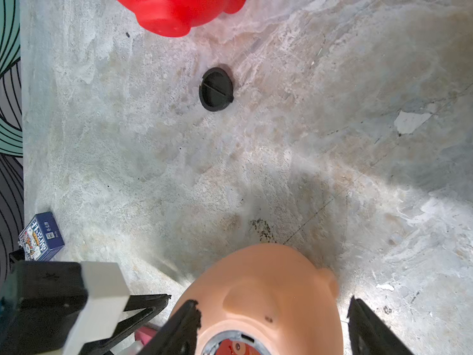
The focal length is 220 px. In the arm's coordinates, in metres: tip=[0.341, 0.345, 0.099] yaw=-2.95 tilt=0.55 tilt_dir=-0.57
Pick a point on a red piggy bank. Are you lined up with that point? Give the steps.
Red piggy bank: at (168, 18)
Going straight down, the gripper lands at: (314, 243)
Gap right in the image ~ -0.086 m
Gap up in the image ~ 0.150 m
Image right, in the arm's axes = (cos(yaw), sin(yaw)) = (cos(-2.95), sin(-2.95)) = (-0.982, -0.190)
Image up, in the arm's axes = (-sin(yaw), cos(yaw)) = (0.190, -0.982)
Move = gap right * image right + gap up * image up = -0.086 * (-0.982, -0.190) + 0.150 * (0.190, -0.982) = (0.113, -0.131) m
New position = tip + move = (0.341, 0.345) + (0.113, -0.131) = (0.454, 0.214) m
Distance to move = sqrt(0.113**2 + (-0.131)**2) = 0.173 m
Lined up (within 0.02 m)? 0.173 >= 0.02, so no
